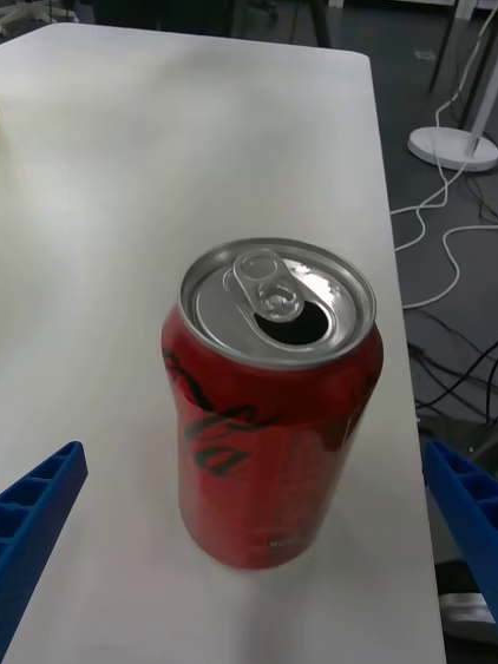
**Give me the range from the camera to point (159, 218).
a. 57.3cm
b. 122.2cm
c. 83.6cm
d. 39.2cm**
d

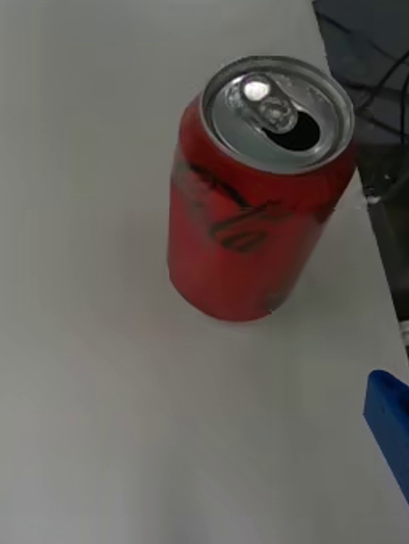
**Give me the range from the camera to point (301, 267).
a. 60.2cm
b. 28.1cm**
b

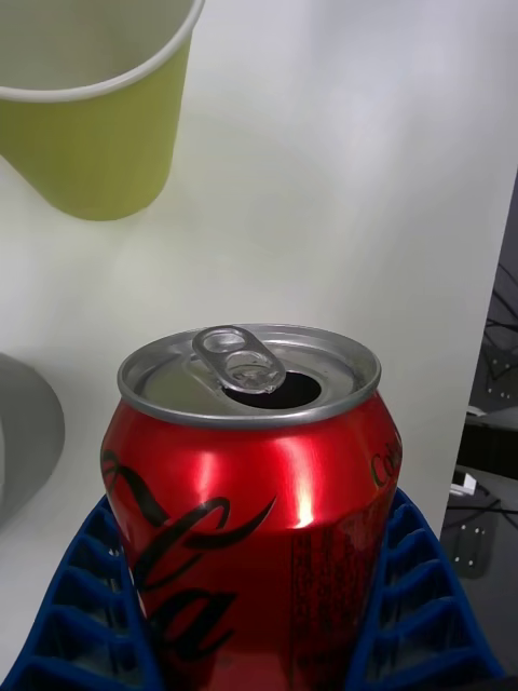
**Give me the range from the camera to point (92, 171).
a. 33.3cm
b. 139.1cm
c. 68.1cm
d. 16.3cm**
a

